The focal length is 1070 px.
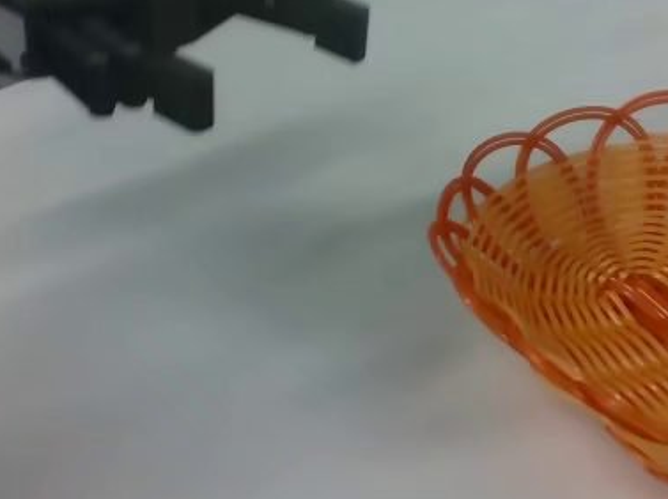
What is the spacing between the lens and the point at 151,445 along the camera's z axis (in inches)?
13.81

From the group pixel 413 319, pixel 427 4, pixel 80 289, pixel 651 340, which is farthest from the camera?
pixel 427 4

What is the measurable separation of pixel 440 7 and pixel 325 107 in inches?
5.59

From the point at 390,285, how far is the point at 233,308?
63 mm

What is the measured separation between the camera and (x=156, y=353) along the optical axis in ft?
1.31

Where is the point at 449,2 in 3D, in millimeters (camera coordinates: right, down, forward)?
(72, -156, 667)

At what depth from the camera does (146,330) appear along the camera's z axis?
16.37 inches

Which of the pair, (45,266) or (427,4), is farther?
(427,4)

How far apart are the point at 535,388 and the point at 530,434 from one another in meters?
0.02

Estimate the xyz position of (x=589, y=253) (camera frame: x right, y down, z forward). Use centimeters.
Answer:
(8.3, 0.1, 34.8)

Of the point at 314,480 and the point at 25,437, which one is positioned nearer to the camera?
the point at 314,480

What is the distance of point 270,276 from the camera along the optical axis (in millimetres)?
425

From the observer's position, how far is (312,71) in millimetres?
623

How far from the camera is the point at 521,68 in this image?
0.54m

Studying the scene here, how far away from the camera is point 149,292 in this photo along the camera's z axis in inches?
17.38

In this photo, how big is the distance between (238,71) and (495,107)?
0.21 metres

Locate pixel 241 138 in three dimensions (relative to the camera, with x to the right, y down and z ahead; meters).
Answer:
(-0.048, -0.058, 0.561)

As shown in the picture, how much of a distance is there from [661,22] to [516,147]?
139 millimetres

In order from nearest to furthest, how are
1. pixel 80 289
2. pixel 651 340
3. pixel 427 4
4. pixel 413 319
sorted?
pixel 651 340, pixel 413 319, pixel 80 289, pixel 427 4

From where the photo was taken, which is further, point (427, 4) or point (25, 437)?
point (427, 4)

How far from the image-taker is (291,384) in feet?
1.17

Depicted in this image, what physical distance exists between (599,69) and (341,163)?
133 millimetres

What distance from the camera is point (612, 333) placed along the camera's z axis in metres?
0.31
